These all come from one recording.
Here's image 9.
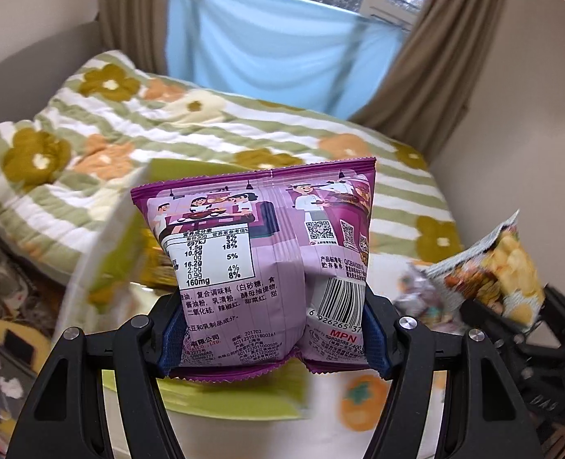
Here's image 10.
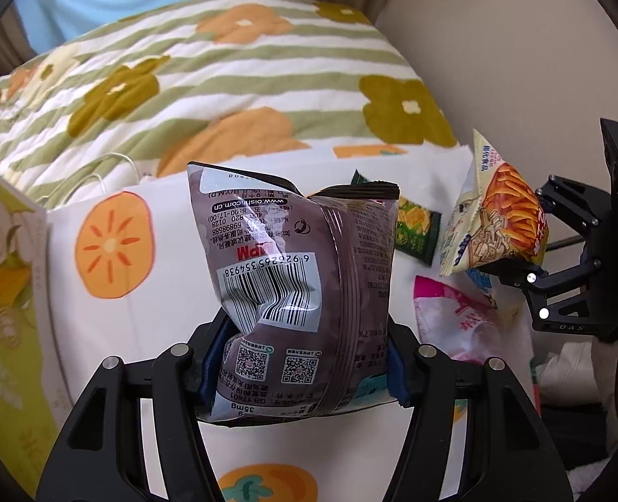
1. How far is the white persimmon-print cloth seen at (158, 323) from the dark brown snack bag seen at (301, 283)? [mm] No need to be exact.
I get 131 millimeters.
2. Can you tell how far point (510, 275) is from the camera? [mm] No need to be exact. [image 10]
Roughly 126 millimeters.
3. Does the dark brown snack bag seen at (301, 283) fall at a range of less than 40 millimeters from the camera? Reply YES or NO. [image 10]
NO
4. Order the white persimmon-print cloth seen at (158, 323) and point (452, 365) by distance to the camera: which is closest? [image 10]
I'd say point (452, 365).
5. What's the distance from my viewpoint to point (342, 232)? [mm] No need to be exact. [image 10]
Depth: 82 millimeters.
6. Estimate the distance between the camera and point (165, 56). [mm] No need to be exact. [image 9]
1062 millimeters or so.
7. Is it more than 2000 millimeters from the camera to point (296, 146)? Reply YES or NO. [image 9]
NO
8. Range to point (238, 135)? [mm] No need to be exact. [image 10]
Its depth is about 416 millimeters.
